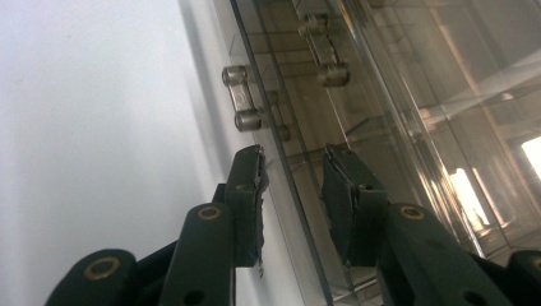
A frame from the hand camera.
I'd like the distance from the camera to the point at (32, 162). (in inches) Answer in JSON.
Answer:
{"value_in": 6.1}
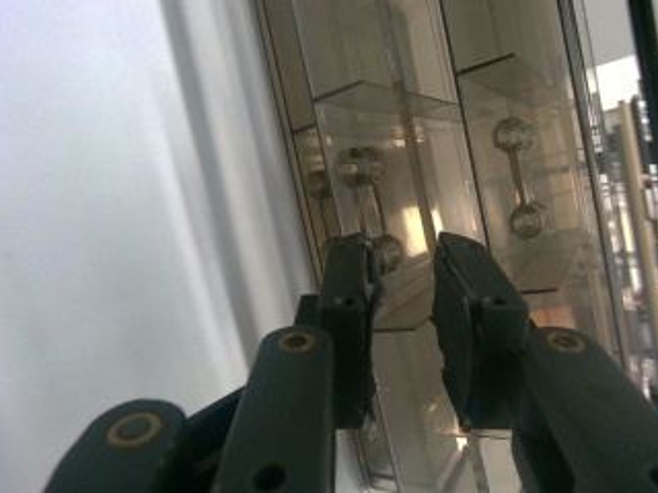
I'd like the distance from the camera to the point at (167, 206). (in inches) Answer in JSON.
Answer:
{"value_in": 5.4}
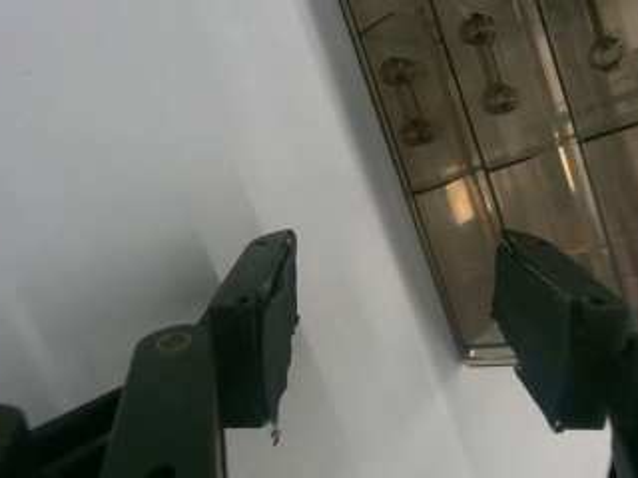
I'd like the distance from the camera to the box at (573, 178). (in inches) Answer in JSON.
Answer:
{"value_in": 5.7}
